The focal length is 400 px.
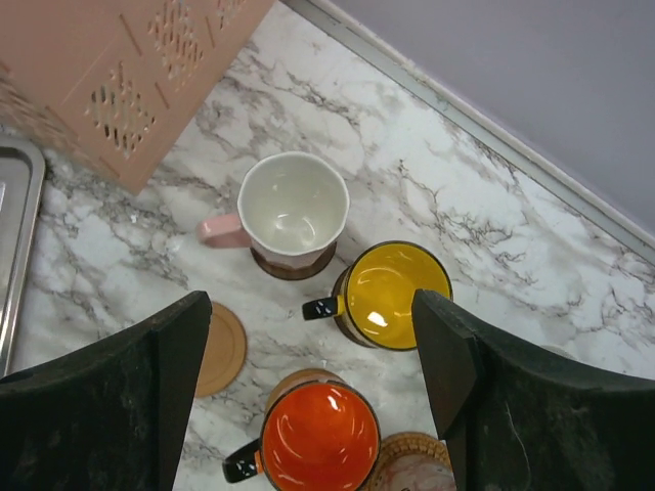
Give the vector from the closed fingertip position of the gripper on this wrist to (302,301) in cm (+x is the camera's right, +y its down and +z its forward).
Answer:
(-2.0, 3.6, 25.7)

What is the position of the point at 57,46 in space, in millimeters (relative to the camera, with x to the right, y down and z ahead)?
(-161, -119, 237)

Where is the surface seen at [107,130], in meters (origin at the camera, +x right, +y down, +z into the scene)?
(-0.176, -0.093, 0.318)

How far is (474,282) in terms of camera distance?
429 millimetres

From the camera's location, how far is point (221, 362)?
379 mm

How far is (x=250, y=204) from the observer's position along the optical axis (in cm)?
30.9

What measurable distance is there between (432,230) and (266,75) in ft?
0.84

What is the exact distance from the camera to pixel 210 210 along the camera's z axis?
0.41 m

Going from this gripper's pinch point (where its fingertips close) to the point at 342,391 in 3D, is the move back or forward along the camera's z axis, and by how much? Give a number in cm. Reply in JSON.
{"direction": "forward", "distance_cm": 18.0}

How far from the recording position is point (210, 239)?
0.31 meters

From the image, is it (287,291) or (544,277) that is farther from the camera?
(544,277)

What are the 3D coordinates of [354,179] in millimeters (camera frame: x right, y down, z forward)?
(27, -74, 439)

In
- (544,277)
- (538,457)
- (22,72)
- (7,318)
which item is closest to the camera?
(538,457)

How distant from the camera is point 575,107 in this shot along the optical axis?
1.323ft

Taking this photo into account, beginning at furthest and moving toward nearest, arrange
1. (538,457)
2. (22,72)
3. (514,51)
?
(514,51), (22,72), (538,457)

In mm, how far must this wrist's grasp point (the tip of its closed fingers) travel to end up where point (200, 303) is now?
39

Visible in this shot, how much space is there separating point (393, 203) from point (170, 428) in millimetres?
361

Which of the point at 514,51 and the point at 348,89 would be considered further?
the point at 348,89

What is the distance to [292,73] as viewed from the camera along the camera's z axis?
45.9 cm

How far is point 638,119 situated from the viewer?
37.3 cm

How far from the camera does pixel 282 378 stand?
15.28 inches

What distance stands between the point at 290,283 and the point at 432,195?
18.4 centimetres

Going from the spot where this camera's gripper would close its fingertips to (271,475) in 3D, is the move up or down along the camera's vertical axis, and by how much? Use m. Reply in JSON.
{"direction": "down", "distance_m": 0.146}

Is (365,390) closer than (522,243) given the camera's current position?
Yes

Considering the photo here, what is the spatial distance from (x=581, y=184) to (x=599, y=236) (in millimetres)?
64

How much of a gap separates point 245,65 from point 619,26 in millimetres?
356

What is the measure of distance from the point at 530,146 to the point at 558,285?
6.50 inches
